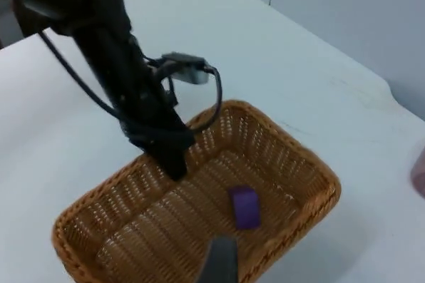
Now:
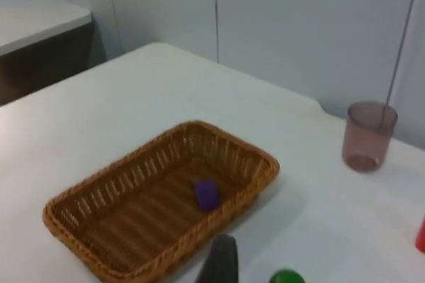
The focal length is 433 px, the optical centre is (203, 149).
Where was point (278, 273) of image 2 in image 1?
out of view
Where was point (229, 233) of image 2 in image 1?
[270, 266]
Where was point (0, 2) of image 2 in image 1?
out of view
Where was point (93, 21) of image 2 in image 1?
out of view
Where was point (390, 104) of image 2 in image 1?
out of view
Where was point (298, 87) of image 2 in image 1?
[366, 61]
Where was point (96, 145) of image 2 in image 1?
hidden
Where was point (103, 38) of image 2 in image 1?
out of view
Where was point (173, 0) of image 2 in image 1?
out of view
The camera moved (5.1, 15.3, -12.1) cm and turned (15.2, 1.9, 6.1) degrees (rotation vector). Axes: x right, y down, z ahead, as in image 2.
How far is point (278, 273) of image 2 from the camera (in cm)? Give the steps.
Same point in image 1: out of view, so can't triangulate
Estimated depth ≈ 50.1 cm
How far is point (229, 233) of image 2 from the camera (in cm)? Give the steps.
Same point in image 1: (270, 266)
Lens distortion: small
Corrected for the turn = (270, 266) rotated by (-15.2, -1.9, -6.1) degrees = (282, 393)
Shift in y = 393 − 233 = 160 px
Pixels from centre = 393 − 149 = 244 px
Depth = (focal length × move down − pixels from centre × move ahead) ÷ shift = (433 × 15.3 − 244 × (-12.1)) ÷ 160 = (6624.9 − (-2952.4)) ÷ 160 = 9577.3 ÷ 160 = 59.9 cm
